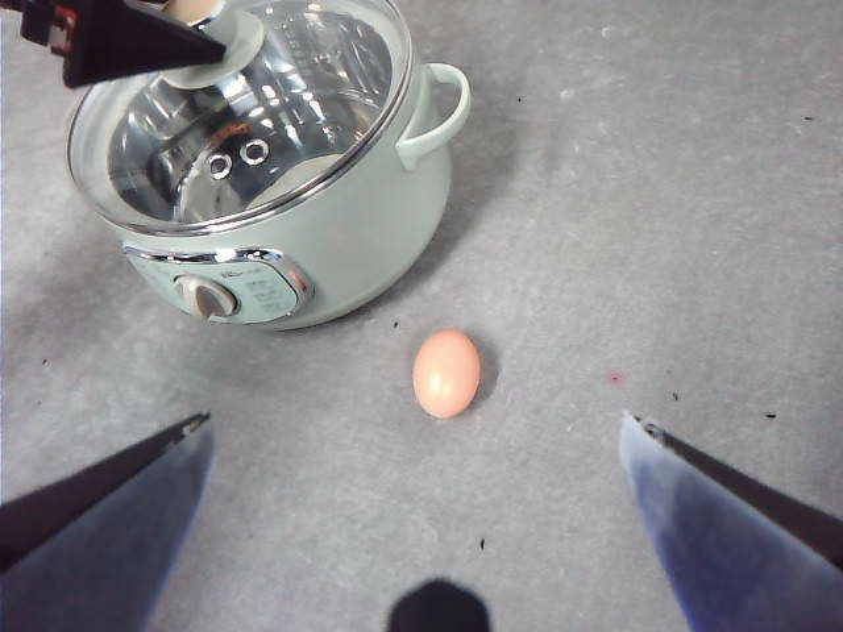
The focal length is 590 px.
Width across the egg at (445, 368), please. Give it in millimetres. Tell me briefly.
Approximately 43 mm.
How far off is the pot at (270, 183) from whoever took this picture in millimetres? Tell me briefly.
Somewhere near 495 mm.
